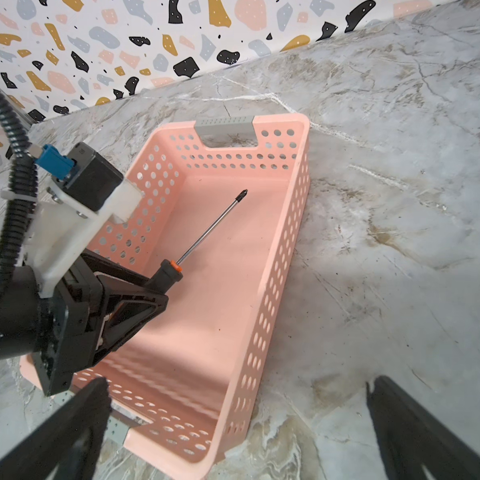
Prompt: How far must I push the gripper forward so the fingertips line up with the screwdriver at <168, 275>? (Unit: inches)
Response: 6.1

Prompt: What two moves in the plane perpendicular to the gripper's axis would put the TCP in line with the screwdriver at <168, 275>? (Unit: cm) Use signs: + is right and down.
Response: [-6.7, 5.9]

